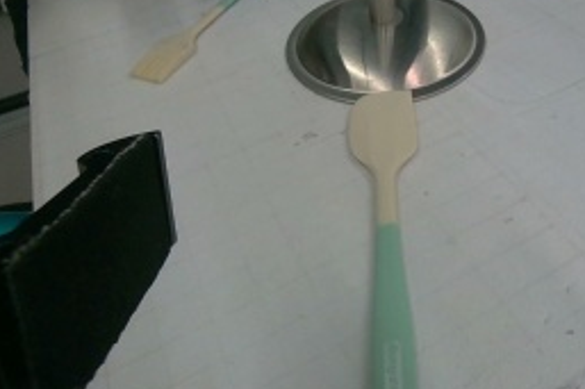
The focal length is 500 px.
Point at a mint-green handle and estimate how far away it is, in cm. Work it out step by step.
Position in the image: (390, 344)
Edge pixels: (374, 312), (410, 312)
Apparent size = 410 - 374 = 36 px
Actual size ~ 1.6 cm
Distance = focal length * actual size / apparent size = 500 * 1.6 / 36 = 22.2 cm
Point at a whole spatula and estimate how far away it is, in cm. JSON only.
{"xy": [381, 114], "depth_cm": 30.7}
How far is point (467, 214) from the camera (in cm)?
25.2
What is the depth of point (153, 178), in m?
0.08
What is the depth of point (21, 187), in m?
1.10
